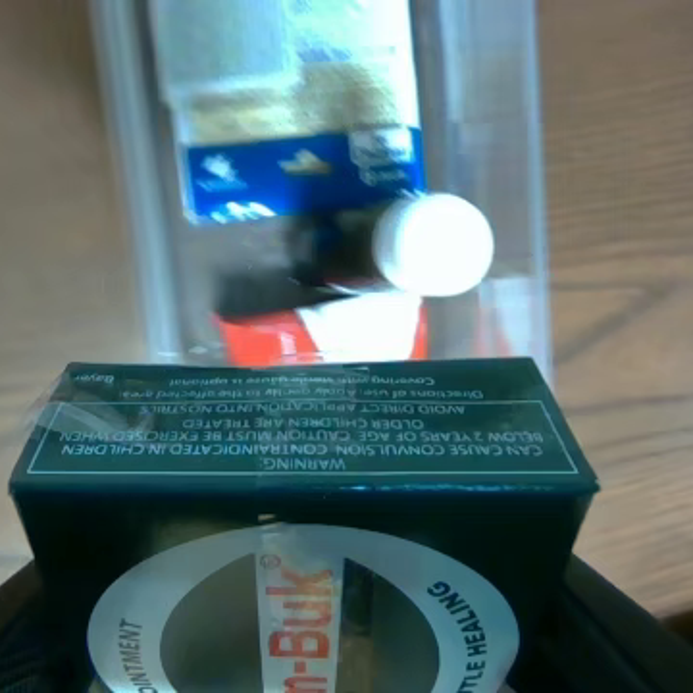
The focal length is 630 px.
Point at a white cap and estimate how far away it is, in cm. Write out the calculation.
Position in the image: (432, 243)
Opposite edges: (374, 244), (493, 244)
Size in the image = 493 − 374 = 119 px
Real size ≈ 3.4 cm
Distance from the camera = focal length × real size ÷ size in the image = 630 × 3.4 ÷ 119 = 18.0 cm
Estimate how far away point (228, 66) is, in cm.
21.9
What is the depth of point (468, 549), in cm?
6.6
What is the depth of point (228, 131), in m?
0.249
